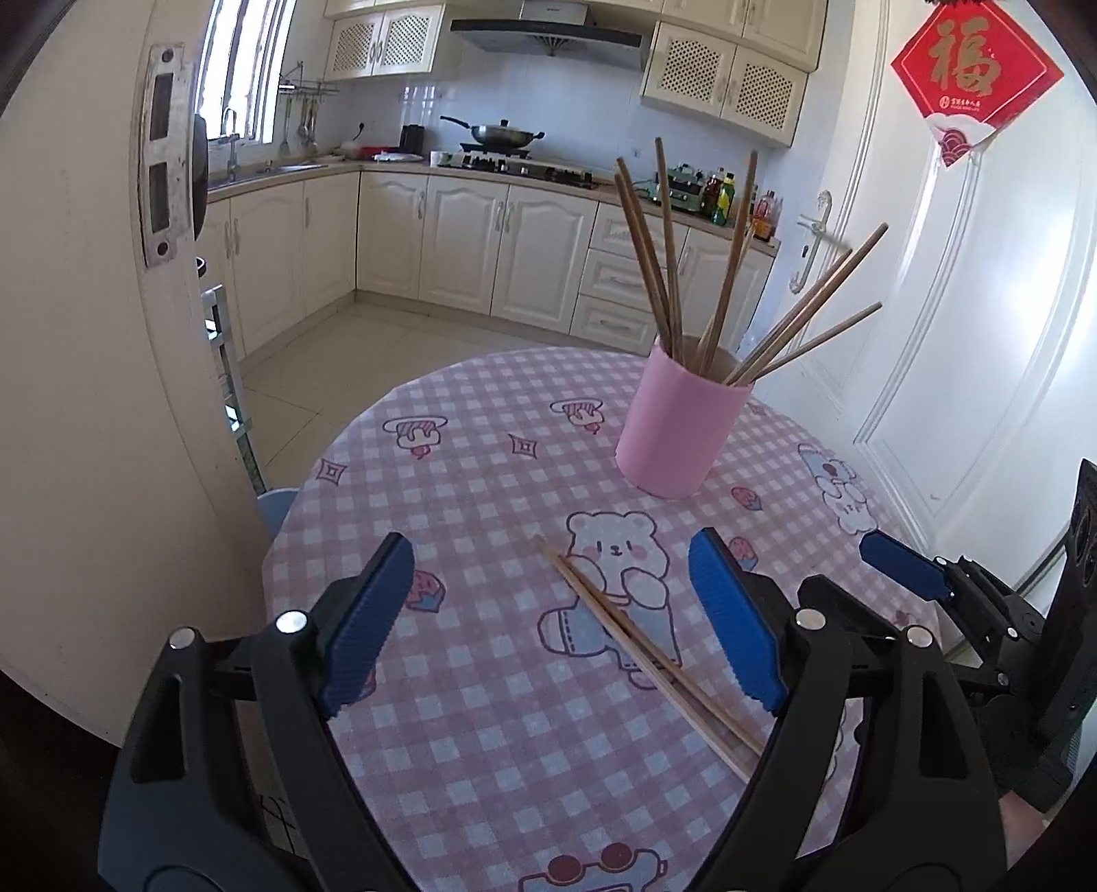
The pink cup is approximately 0.077 m in width.
distance from the pink cup at (679, 419) to the longer-showing chopstick at (775, 364) is roughly 0.079 m
From where the picture was taken, the pink cup is about 0.282 m away.
